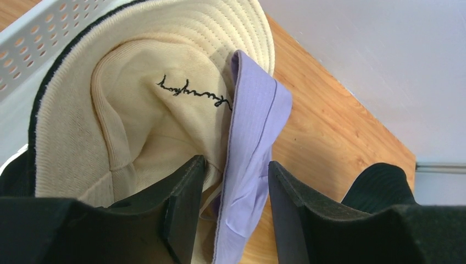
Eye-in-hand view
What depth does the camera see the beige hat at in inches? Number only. 5.6
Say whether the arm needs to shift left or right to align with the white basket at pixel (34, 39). left
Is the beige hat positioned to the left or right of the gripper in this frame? left
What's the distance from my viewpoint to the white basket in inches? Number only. 7.6
